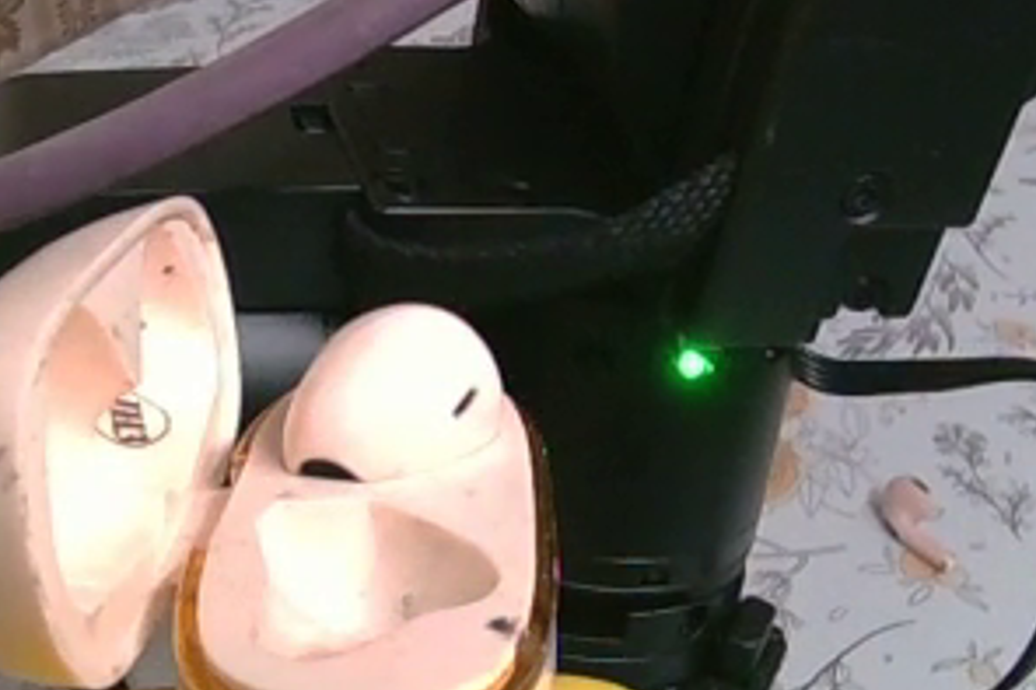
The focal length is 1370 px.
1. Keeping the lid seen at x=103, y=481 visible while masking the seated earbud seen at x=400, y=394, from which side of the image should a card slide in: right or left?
right
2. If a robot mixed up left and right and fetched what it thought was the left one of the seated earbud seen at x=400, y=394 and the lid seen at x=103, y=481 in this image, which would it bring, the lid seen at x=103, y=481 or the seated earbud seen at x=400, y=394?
the seated earbud
